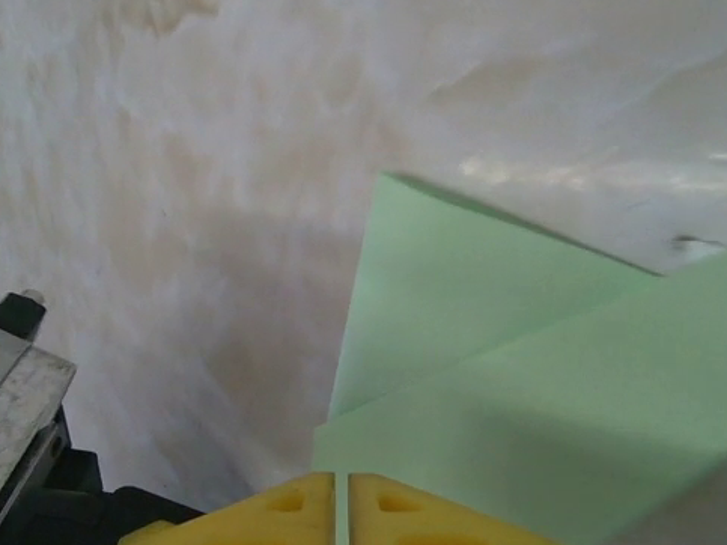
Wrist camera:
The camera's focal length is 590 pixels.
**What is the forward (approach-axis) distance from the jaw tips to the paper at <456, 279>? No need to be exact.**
The axial distance from the jaws to the paper at <456, 279> is 3 cm.

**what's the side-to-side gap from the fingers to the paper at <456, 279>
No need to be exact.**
The lateral offset of the paper at <456, 279> from the gripper fingertips is 2 cm to the right.

